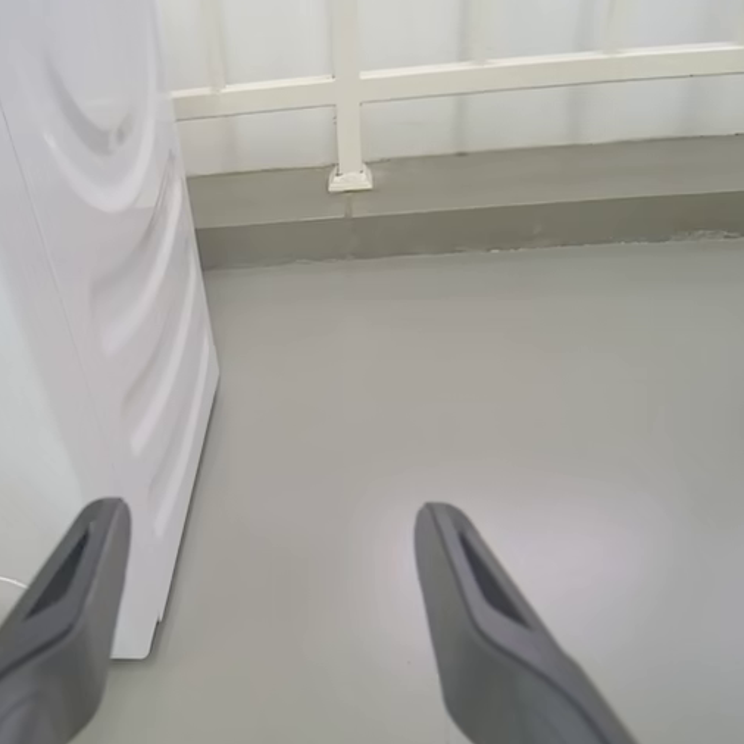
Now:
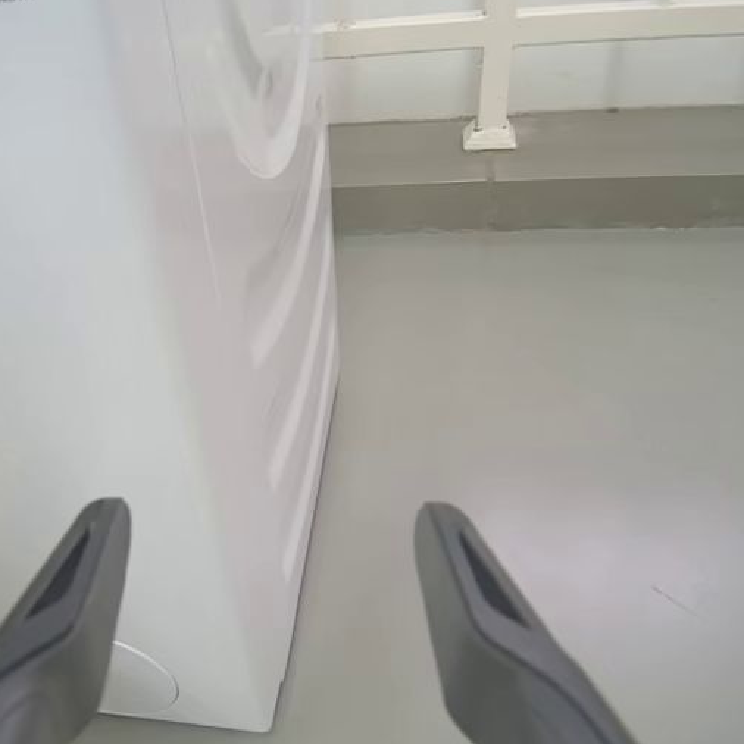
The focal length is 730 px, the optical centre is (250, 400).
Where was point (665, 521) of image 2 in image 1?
[474, 482]
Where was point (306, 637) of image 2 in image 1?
[180, 592]
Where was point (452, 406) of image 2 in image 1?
[312, 405]
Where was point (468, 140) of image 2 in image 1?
[332, 183]
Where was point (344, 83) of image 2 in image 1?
[228, 138]
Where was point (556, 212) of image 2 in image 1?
[408, 241]
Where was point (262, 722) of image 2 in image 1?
[140, 651]
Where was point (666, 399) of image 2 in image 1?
[486, 388]
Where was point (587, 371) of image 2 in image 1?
[424, 370]
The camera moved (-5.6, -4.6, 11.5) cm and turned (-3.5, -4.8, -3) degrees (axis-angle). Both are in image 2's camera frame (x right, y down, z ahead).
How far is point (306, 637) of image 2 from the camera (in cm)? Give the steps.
Same point in image 1: (180, 592)
Lens distortion: small
Without the rotation = (180, 592) rotated by (3.5, 4.8, 3) degrees = (233, 542)
Shift in y = 542 - 637 = -95 px
Pixels from centre = 542 - 400 = 142 px
Depth = (focal length × move down - pixels from centre × move ahead) / shift = (730 × (-4.6) - 142 × 11.5) / (-95) = (-3358 - 1633) / (-95) = -4991 / (-95) = 52.5 cm
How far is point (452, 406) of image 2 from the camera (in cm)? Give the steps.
Same point in image 1: (312, 405)
Lens distortion: small
Without the rotation = (312, 405) rotated by (3.5, 4.8, 3) degrees = (375, 365)
Shift in x = 375 - 452 = -77 px
Pixels from centre = 375 - 250 = 125 px
Depth = (focal length × move right - pixels from centre × move ahead) / shift = (730 × (-5.6) - 125 × 11.5) / (-77) = (-4088 - 1437.5) / (-77) = -5525.5 / (-77) = 71.8 cm
